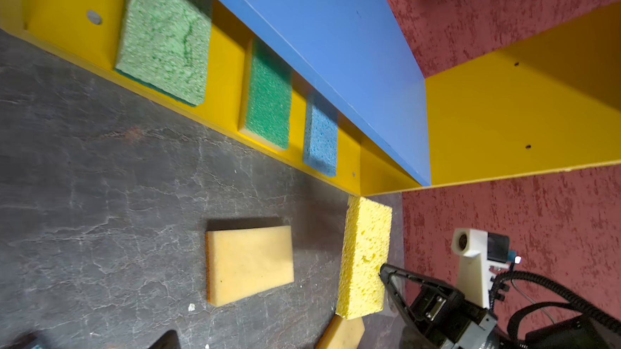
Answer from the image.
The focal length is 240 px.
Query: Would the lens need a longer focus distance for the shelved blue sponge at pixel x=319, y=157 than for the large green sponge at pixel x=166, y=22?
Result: yes
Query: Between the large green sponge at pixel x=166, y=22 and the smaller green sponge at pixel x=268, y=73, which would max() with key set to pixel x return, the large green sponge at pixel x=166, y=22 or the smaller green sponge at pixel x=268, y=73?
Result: the smaller green sponge
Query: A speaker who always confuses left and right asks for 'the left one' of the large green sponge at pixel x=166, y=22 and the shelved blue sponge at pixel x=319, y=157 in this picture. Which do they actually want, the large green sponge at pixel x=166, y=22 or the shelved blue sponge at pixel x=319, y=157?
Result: the shelved blue sponge
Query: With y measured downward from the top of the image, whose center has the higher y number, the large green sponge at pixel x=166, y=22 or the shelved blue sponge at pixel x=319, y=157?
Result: the shelved blue sponge
